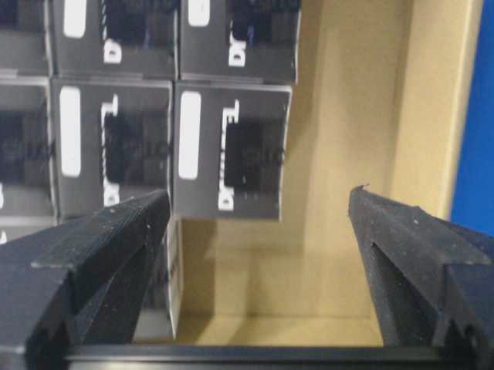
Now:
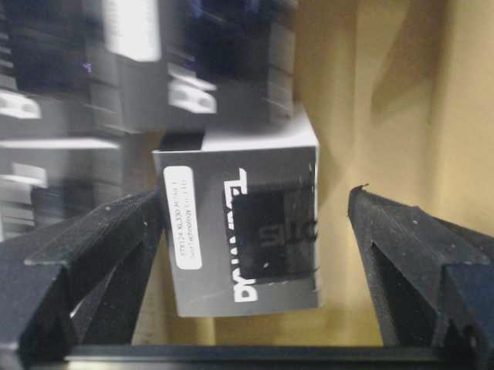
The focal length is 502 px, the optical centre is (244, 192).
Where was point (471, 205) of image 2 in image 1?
[431, 153]
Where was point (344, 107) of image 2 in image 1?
[341, 92]
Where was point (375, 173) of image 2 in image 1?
[361, 146]
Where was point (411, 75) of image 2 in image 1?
[391, 72]
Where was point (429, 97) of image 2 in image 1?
[403, 87]
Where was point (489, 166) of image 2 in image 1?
[443, 121]
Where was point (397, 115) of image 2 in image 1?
[380, 101]
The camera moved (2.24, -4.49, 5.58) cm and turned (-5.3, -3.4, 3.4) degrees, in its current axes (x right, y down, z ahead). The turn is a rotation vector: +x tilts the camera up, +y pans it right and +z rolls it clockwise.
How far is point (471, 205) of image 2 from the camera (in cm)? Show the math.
In image 1: (431, 153)
Lens distortion: small
With the camera's turn undone = (431, 153) rotated by (5.3, 3.4, -3.4) degrees = (464, 92)
Shift in y = 92 - 205 = -113 px
Pixels from centre = 92 - 192 = -100 px
Depth = (focal length * move down - pixels from centre * move ahead) / shift = (502 * (-4.49) - (-100) * 5.58) / (-113) = (-2253.98 - (-558)) / (-113) = -1695.98 / (-113) = 15.0 cm
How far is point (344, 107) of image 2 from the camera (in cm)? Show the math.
In image 1: (341, 92)
Lens distortion: small
With the camera's turn undone = (341, 92) rotated by (5.3, 3.4, -3.4) degrees = (367, 34)
Shift in y = 34 - 107 = -73 px
Pixels from centre = 34 - 192 = -158 px
Depth = (focal length * move down - pixels from centre * move ahead) / shift = (502 * (-4.49) - (-158) * 5.58) / (-73) = (-2253.98 - (-881.64)) / (-73) = -1372.34 / (-73) = 18.8 cm
